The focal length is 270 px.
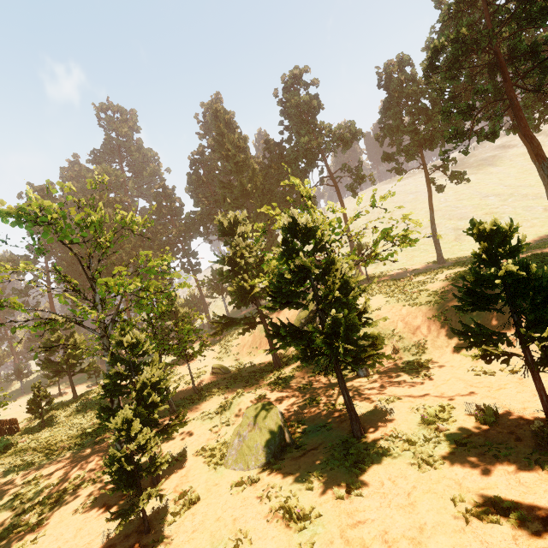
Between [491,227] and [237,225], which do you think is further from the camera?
[237,225]

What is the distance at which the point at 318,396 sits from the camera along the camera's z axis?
14.6 metres

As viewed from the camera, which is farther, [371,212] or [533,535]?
[371,212]

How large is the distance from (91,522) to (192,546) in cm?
505

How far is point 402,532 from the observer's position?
598cm

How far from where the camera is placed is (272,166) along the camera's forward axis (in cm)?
4128

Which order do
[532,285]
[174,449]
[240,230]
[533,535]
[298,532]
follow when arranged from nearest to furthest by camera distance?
[533,535], [298,532], [532,285], [174,449], [240,230]

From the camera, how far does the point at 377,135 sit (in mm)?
31000

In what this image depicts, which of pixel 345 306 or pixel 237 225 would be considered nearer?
pixel 345 306

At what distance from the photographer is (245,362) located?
2869 cm

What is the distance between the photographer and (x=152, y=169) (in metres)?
66.1

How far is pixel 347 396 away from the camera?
10.1 metres

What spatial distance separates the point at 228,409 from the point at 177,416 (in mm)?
3725

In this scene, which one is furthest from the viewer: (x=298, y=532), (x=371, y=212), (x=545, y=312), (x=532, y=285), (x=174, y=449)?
(x=371, y=212)

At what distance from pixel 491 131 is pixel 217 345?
32.0 metres

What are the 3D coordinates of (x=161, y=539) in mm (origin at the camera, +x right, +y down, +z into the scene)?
(-3180, 7484, 7738)

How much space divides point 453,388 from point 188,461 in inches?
464

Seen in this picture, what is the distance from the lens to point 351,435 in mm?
10289

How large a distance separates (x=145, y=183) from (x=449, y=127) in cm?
6299

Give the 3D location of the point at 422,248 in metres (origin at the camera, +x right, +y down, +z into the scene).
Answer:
(22.08, -3.75, 40.72)

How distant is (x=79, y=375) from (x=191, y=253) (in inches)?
1123

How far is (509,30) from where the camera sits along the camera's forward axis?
16672 mm

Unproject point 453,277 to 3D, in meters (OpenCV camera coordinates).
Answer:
(13.64, 0.29, 20.83)
